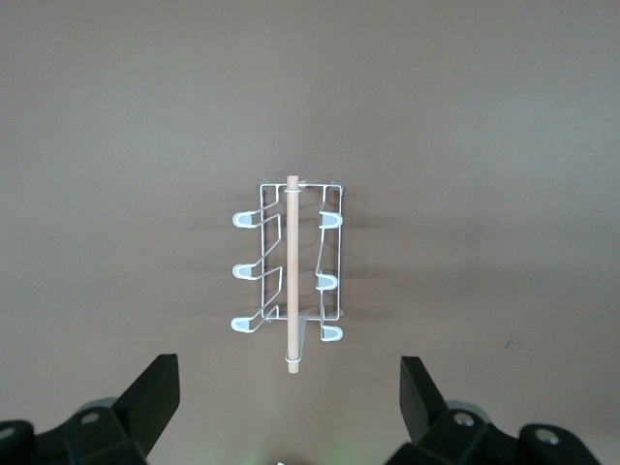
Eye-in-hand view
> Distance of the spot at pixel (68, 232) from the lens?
It's roughly 0.643 meters from the lens.
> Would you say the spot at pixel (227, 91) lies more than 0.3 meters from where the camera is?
Yes.
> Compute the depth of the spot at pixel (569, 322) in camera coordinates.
That's 0.635 meters.
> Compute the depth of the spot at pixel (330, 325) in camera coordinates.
0.651 meters or so.
